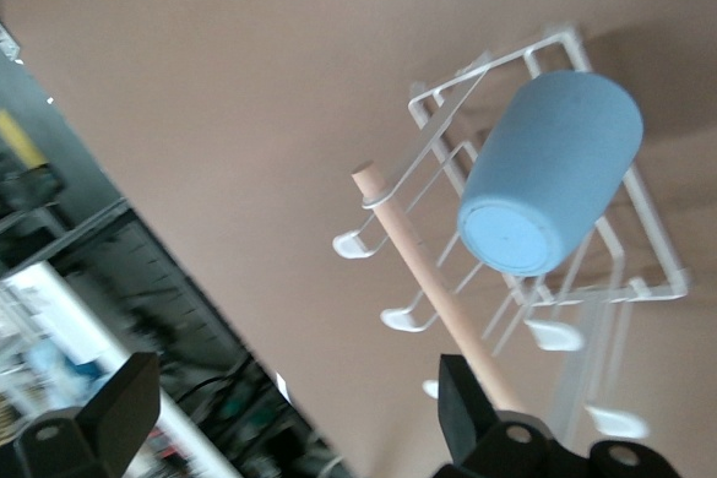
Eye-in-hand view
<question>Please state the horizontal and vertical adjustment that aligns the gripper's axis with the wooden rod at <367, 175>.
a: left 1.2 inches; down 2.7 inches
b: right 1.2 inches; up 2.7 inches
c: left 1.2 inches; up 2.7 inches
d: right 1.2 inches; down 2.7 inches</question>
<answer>b</answer>
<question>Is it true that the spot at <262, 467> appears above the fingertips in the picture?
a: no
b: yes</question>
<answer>a</answer>
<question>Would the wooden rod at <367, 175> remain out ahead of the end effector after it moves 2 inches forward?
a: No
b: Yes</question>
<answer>b</answer>
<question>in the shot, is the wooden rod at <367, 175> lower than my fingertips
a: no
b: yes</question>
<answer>a</answer>
